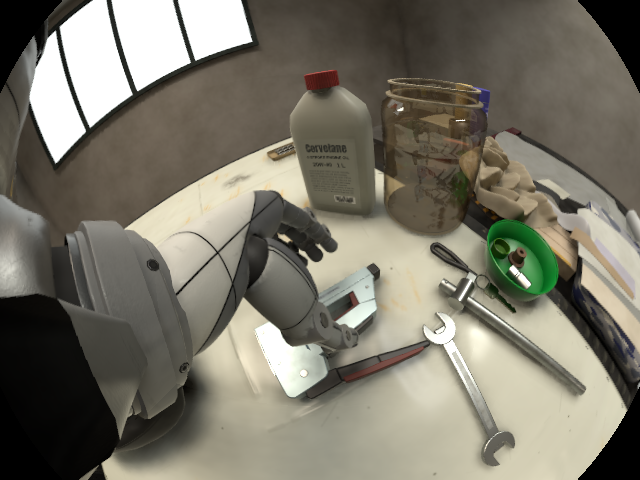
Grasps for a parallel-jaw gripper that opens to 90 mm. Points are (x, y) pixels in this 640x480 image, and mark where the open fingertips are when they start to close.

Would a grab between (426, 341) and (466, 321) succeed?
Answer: No

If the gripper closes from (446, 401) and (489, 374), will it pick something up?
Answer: Yes

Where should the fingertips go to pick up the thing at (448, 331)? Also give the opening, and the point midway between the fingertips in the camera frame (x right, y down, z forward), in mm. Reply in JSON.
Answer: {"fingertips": [[457, 401], [483, 381]], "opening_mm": 37, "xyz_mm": [153, 153, 136]}

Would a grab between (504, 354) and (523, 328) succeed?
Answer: Yes

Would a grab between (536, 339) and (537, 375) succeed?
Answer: Yes

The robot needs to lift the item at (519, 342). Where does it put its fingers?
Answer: [[517, 358], [527, 335]]

